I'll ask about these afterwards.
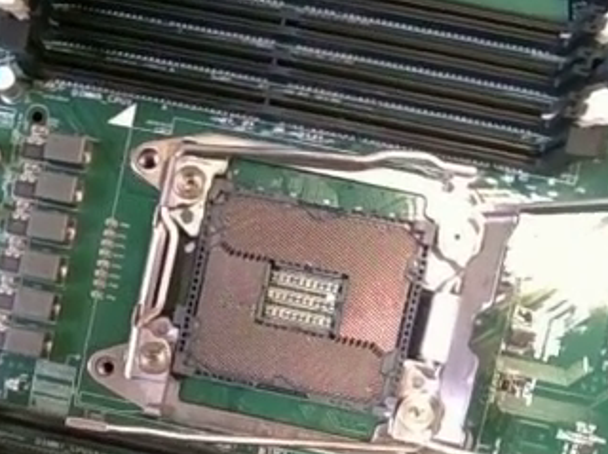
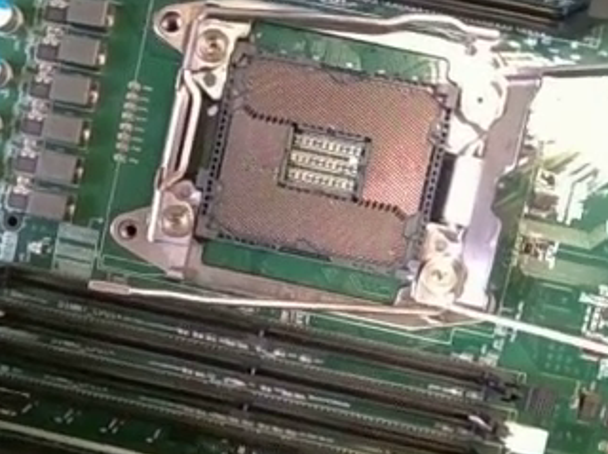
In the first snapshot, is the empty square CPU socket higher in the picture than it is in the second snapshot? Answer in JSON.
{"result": "no"}
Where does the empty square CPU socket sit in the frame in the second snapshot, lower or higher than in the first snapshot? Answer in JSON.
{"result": "higher"}
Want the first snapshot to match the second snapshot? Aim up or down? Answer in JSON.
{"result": "down"}
